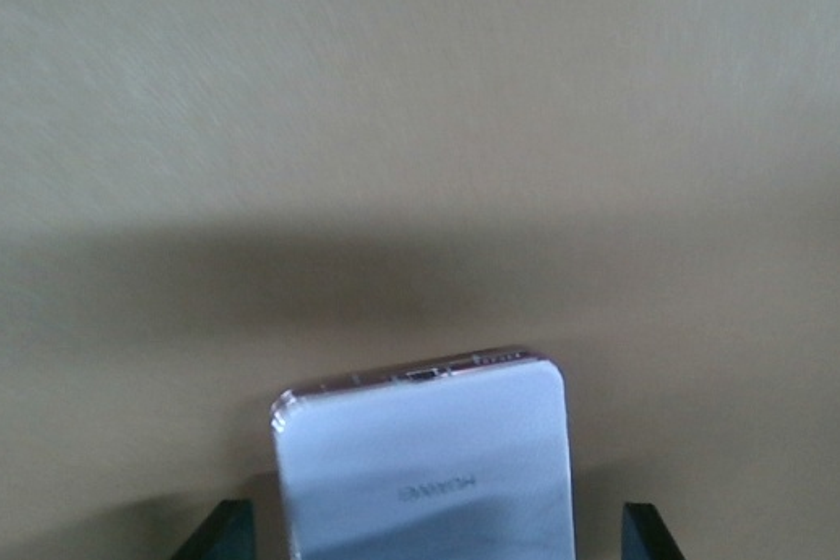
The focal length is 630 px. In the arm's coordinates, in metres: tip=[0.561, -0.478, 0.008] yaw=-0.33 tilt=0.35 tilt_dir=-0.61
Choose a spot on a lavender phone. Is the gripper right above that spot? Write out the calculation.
Lavender phone: pixel (427, 510)
Spot straight below the gripper: (439, 517)
Gap right in the image: about -0.006 m
Gap up in the image: about 0.011 m
Image right, in the arm's axes = (cos(yaw), sin(yaw)) = (cos(-0.33), sin(-0.33)) = (0.946, -0.324)
Image up, in the arm's axes = (-sin(yaw), cos(yaw)) = (0.324, 0.946)
Move = gap right * image right + gap up * image up = -0.006 * (0.946, -0.324) + 0.011 * (0.324, 0.946) = (-0.002, 0.012) m
New position = tip + move = (0.561, -0.478) + (-0.002, 0.012) = (0.559, -0.466) m
Length of the move = sqrt((-0.002)^2 + 0.012^2) = 0.012 m
Lined up (within 0.02 m)? 0.012 < 0.02, so yes
